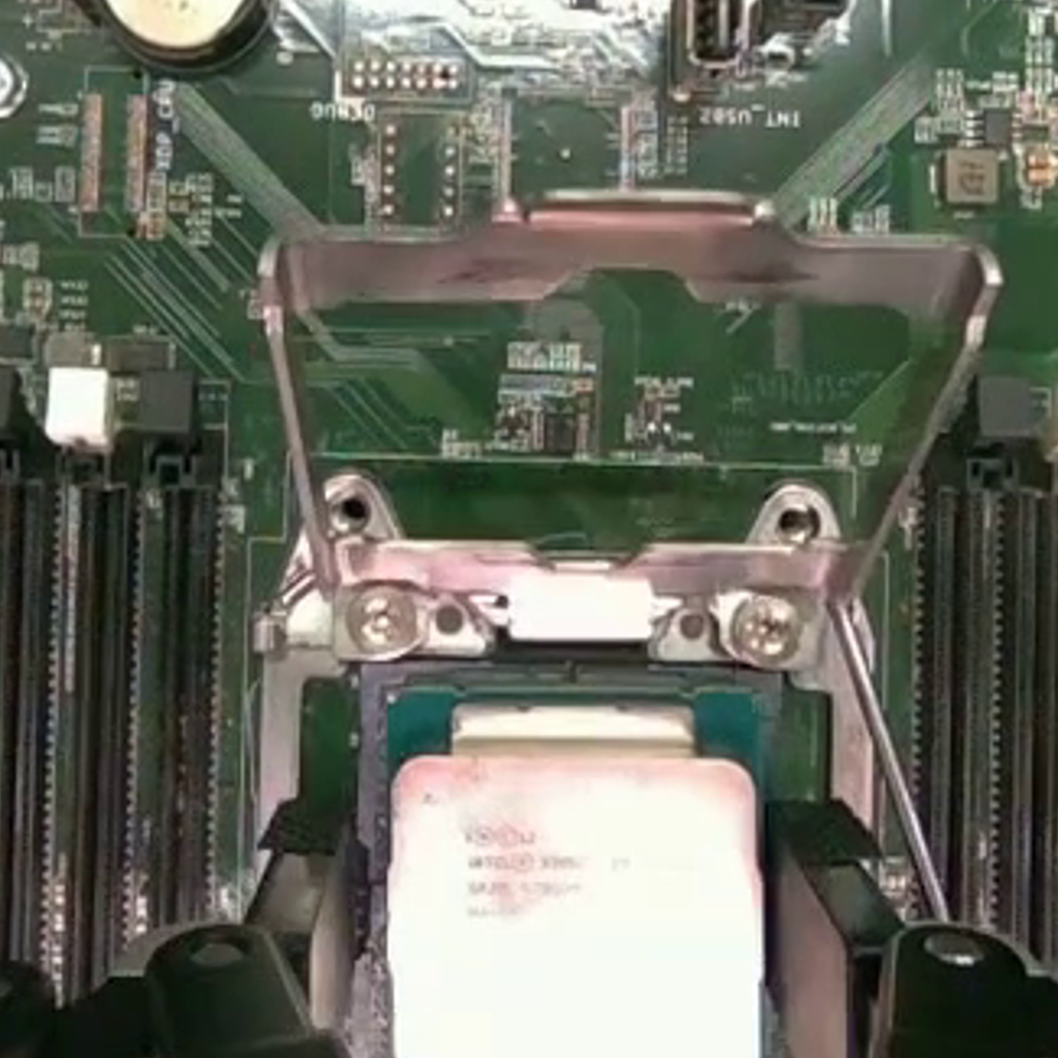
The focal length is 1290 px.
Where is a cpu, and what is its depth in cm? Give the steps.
Pixel: (577, 922)
Edges: (385, 909), (763, 909)
Span in pixels = 763 − 385 = 378 px
Actual span ≈ 4.2 cm
Distance = focal length × actual span ÷ span in pixels = 1290 × 4.2 ÷ 378 = 14.3 cm
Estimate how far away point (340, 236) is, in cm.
16.1
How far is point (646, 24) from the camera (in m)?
0.166
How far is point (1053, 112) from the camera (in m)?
0.166
